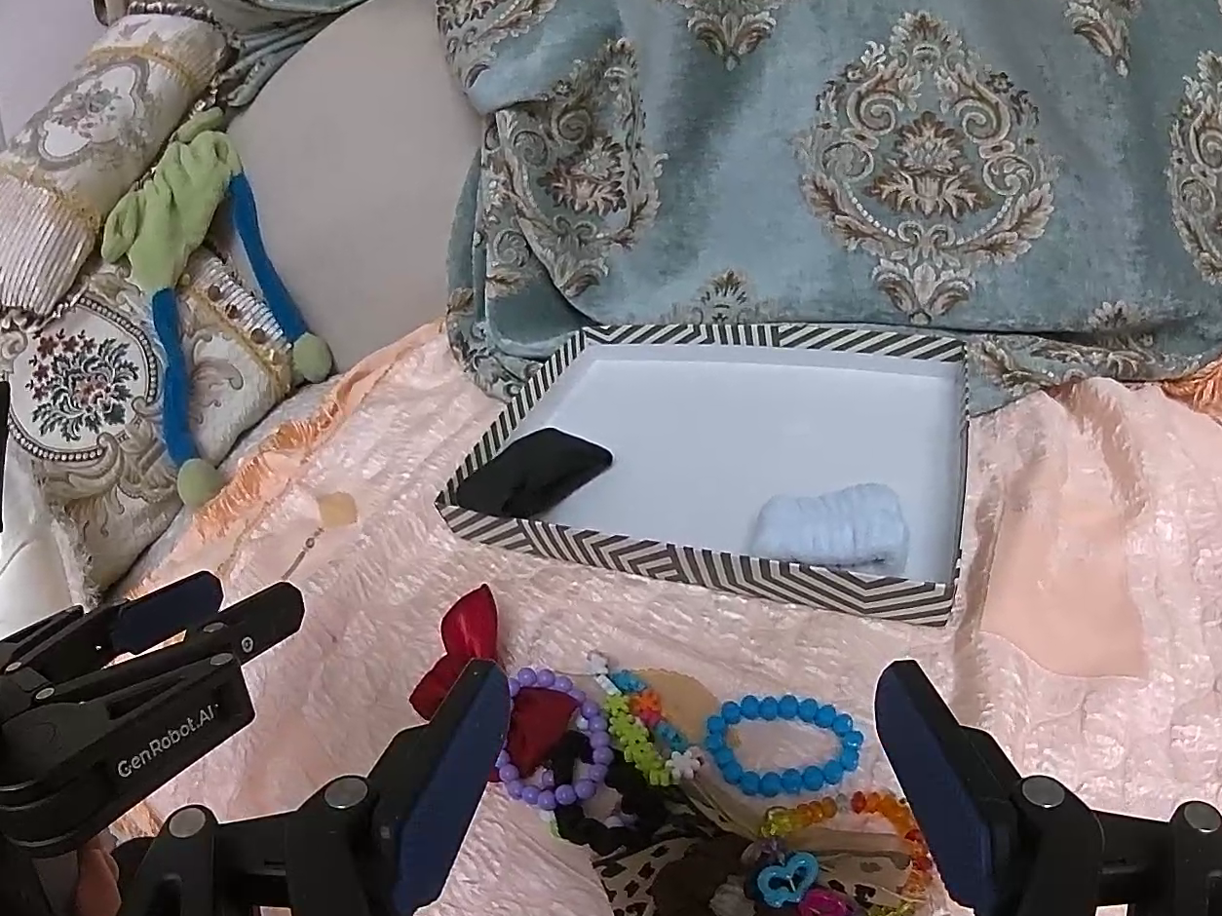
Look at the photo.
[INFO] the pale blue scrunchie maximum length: 8.0 cm
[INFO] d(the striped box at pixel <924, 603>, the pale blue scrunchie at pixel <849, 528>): 5.5 cm
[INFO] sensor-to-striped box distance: 27.5 cm
